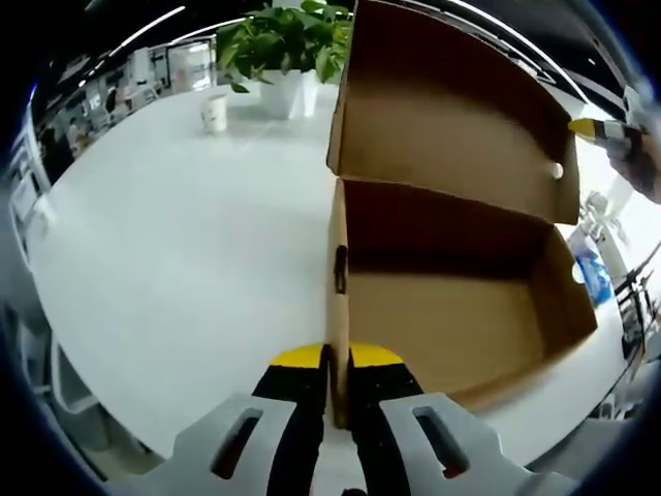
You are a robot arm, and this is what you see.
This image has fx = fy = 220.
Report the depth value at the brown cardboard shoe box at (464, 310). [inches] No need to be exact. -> Around 7in
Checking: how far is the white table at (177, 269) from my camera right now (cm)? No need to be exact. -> Around 19cm
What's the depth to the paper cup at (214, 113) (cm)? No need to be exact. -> Around 35cm
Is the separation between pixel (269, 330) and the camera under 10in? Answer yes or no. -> Yes
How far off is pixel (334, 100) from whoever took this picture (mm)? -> Around 599mm
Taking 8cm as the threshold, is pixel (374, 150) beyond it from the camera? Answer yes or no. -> Yes
